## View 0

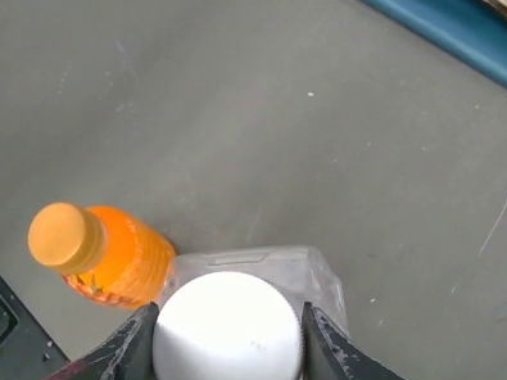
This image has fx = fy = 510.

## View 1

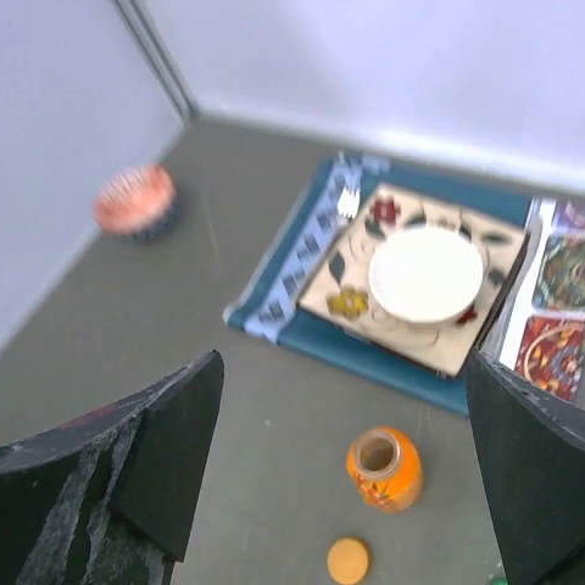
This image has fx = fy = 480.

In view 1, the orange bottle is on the right.
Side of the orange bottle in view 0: left.
